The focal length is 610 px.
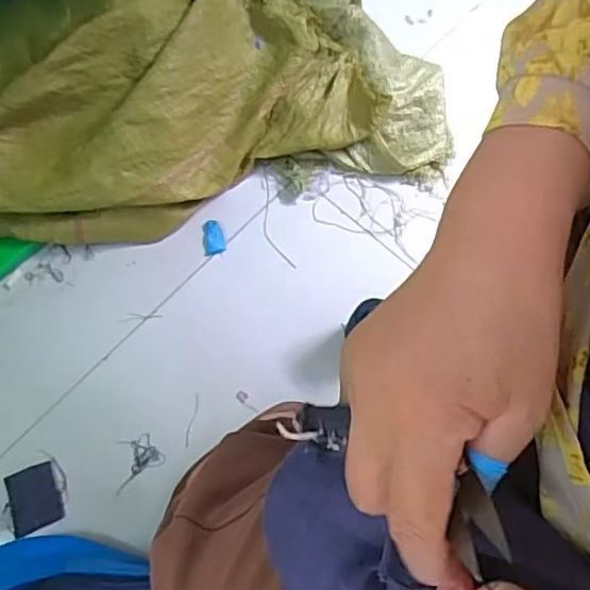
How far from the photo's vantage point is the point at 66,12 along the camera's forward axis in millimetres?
846

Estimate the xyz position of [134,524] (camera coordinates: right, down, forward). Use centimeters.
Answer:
(-20.0, 28.8, 76.6)

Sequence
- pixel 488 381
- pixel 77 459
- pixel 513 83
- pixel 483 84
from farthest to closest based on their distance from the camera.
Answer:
pixel 483 84, pixel 77 459, pixel 513 83, pixel 488 381

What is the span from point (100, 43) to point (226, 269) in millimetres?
329

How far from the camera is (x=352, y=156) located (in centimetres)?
91.4

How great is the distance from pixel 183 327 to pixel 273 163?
28.2cm

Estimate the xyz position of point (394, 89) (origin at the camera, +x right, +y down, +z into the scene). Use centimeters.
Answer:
(14.9, -30.3, 91.5)

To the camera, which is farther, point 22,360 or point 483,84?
point 483,84

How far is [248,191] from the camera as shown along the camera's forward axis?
92.6 cm

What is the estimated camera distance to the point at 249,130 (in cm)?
89.4

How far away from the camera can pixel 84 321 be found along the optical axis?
869 mm

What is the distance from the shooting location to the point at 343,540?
0.271m

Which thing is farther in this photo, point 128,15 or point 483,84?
point 483,84

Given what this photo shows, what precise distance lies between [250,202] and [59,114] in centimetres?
28.2

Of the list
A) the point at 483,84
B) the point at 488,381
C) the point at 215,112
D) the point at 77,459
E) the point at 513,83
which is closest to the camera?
the point at 488,381

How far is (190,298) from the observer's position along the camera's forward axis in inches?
34.14

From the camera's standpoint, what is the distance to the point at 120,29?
0.807 meters

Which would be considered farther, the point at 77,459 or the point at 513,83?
the point at 77,459

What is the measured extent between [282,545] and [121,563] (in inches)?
19.07

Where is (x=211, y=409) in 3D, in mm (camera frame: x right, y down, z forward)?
(-111, 153, 814)

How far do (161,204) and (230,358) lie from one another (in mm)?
232

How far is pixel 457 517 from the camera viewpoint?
220mm

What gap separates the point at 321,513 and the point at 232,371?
568 millimetres
